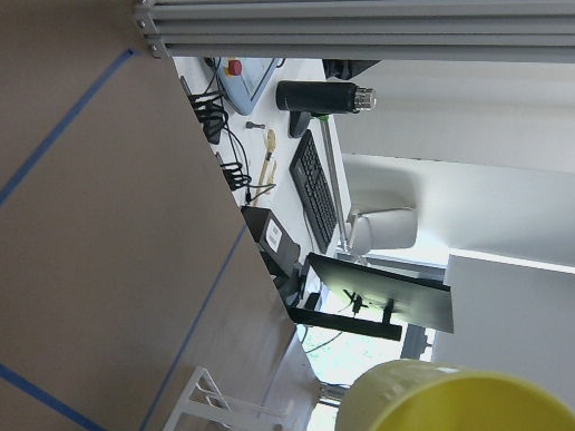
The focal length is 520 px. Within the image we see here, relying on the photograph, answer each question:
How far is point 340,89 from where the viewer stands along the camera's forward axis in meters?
1.150

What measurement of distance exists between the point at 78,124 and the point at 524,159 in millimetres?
2153

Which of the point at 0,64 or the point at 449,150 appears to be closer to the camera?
the point at 0,64

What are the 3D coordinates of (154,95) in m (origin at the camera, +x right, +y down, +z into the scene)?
(-0.165, -0.149, 0.648)

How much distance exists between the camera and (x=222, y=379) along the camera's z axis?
91.9 centimetres

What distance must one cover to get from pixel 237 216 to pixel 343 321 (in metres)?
0.568

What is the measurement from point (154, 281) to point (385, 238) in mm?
2205

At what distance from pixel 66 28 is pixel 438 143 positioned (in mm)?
2152

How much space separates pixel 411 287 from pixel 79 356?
0.710 m

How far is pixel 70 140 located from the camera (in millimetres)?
537

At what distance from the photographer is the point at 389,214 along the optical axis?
259.8 cm

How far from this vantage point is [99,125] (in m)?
0.571

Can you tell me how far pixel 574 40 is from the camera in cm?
44.2

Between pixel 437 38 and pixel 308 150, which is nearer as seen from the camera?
pixel 437 38

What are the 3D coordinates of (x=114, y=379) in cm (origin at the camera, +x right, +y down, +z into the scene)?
(-21.3, 20.2, 64.6)

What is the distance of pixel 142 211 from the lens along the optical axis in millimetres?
655

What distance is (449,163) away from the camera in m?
2.374

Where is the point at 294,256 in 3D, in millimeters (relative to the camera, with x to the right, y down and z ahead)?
(18, 102, 1278)

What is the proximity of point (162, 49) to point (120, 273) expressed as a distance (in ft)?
0.891

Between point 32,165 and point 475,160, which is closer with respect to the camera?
point 32,165

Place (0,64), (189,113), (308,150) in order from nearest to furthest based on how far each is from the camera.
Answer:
(0,64)
(189,113)
(308,150)

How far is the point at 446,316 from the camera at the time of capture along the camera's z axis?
1269mm

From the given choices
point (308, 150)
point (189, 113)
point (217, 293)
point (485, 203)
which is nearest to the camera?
point (189, 113)
